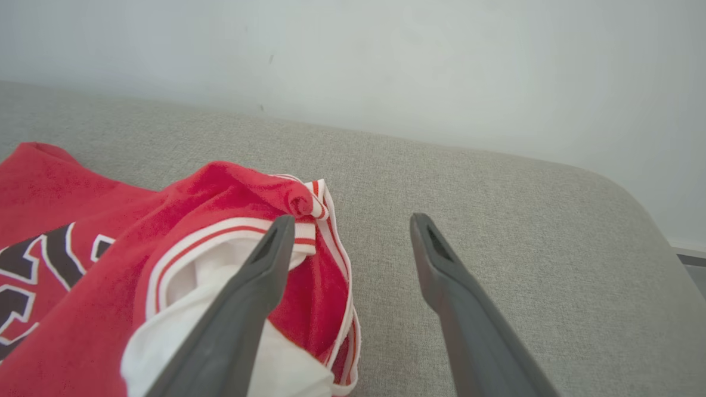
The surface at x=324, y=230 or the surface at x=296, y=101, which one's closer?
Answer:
The surface at x=324, y=230 sits closer.
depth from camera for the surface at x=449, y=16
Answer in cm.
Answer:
Looks like 38.5 centimetres.
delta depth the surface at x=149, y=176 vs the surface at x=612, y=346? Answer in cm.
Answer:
Something like 7.0 centimetres.
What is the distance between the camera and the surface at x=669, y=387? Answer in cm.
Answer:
About 17.0 centimetres from the camera.
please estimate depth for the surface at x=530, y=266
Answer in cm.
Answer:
Close to 22.3 centimetres.
